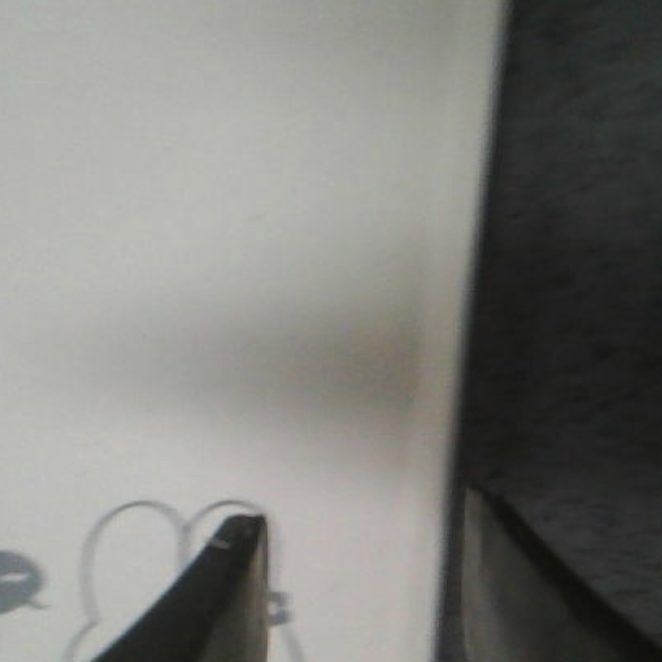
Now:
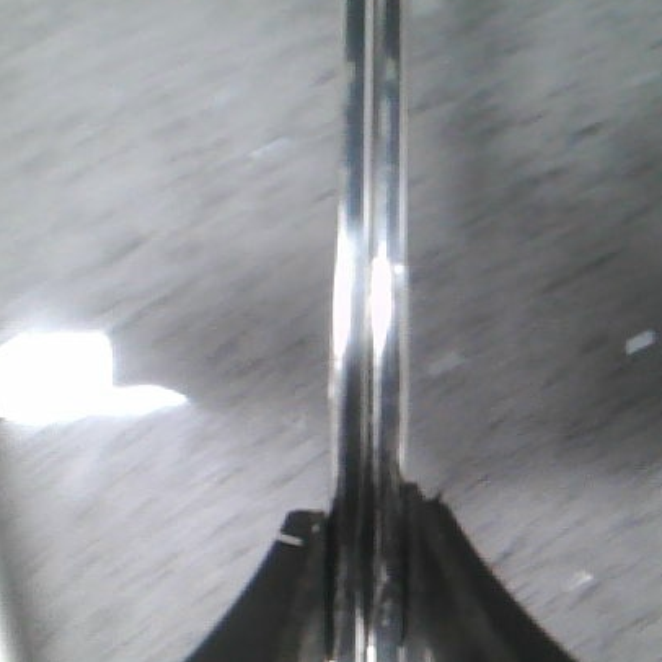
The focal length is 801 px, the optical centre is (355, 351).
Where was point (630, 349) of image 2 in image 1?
out of view
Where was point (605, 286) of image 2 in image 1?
out of view
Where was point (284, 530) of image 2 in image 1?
on the gripper
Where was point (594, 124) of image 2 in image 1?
out of view
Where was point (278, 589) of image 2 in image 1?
on the gripper
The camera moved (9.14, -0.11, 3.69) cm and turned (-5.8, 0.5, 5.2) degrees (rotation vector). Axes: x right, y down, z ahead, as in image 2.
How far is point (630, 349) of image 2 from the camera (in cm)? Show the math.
Same point in image 1: out of view, so can't triangulate
Depth by eye ~ 16.4 cm
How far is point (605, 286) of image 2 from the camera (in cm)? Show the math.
Same point in image 1: out of view, so can't triangulate
Depth by eye ~ 16.1 cm
